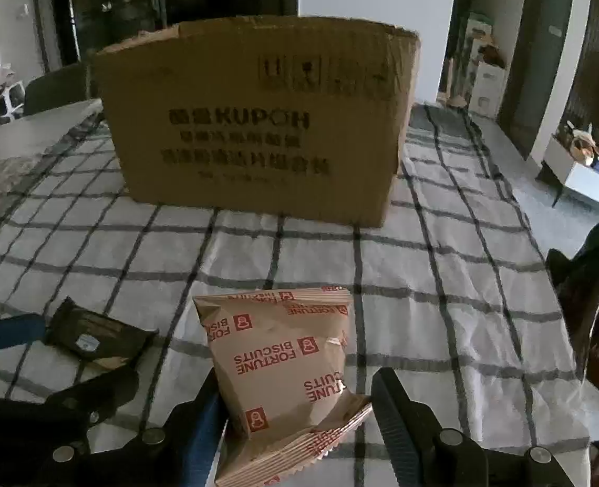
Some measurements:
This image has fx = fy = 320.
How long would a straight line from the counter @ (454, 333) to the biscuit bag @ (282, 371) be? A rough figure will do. 14 cm
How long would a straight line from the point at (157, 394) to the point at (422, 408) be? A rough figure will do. 14 cm
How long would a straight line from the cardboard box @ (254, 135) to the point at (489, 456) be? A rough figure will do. 22 cm
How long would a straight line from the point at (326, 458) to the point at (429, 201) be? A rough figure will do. 24 cm
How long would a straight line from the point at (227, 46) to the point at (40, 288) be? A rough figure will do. 23 cm
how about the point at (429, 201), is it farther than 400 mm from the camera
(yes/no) no
